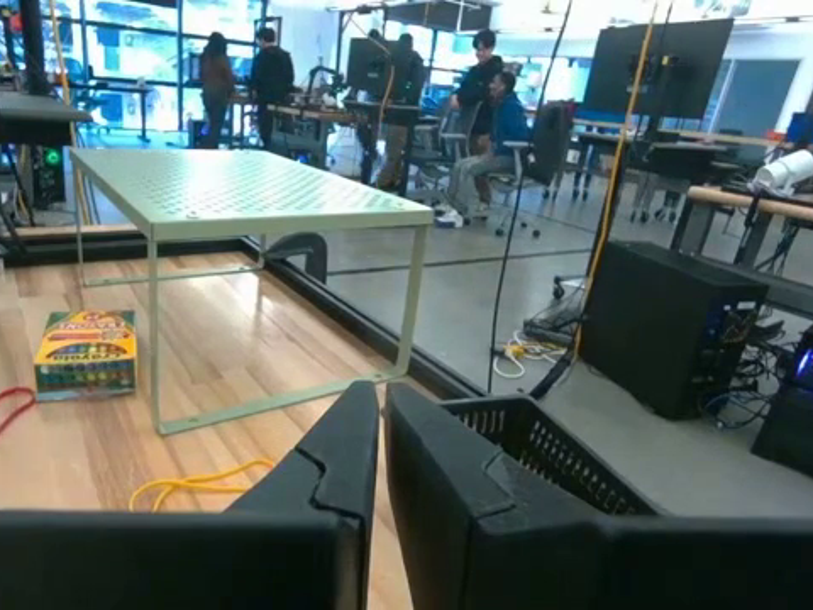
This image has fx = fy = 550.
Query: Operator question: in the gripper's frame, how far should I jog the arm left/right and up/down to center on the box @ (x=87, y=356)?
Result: 0.206 m to the left / 0.128 m down
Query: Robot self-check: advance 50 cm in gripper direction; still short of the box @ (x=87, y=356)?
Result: no
